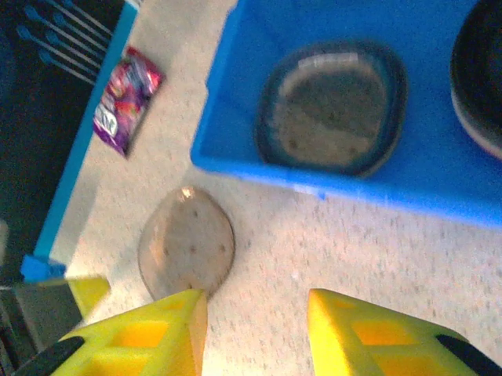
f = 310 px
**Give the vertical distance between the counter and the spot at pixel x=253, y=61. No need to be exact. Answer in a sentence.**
It's 63 mm up.

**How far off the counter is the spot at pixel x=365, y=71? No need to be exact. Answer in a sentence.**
Its height is 27 mm.

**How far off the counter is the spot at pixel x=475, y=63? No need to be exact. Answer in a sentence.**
It's 46 mm up.

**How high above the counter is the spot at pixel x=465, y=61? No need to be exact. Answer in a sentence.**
It's 49 mm up.

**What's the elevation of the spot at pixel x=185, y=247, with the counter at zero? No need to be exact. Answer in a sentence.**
Its height is 0 mm.

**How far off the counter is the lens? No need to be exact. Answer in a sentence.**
It's 298 mm up.

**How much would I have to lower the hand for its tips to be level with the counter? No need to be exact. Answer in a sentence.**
The drop is 213 mm.

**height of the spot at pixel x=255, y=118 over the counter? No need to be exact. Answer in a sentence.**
It's 39 mm up.

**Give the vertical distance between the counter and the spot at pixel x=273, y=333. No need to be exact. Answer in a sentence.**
It's 0 mm up.

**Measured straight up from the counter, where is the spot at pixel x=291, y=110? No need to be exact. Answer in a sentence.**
It's 25 mm up.

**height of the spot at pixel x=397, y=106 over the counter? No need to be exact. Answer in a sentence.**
It's 28 mm up.

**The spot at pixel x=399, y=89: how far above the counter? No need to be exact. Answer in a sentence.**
It's 30 mm up.

